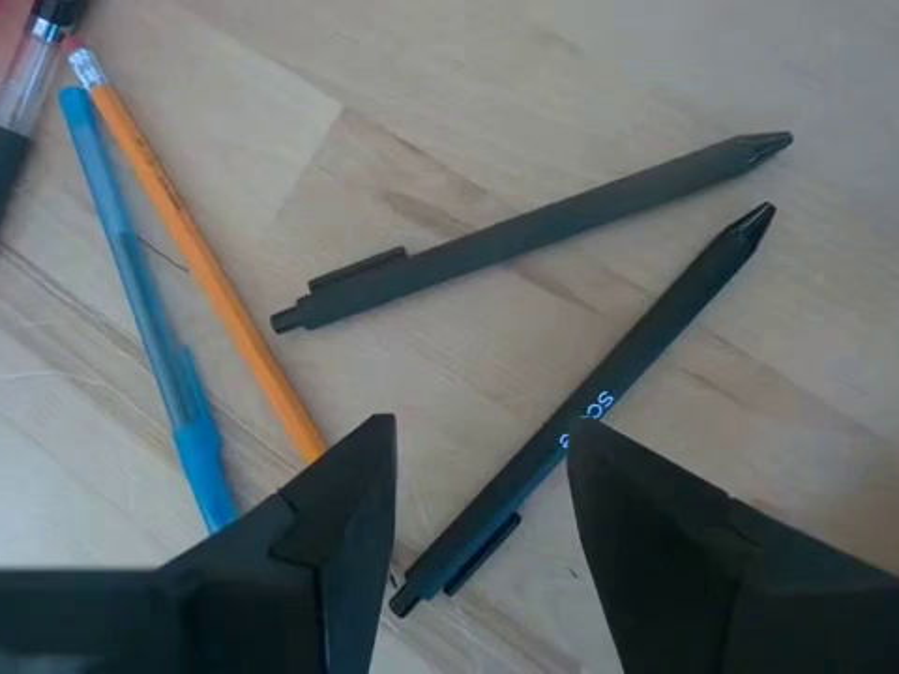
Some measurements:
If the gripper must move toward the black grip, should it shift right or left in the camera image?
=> left
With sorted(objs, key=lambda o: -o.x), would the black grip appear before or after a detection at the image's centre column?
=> after
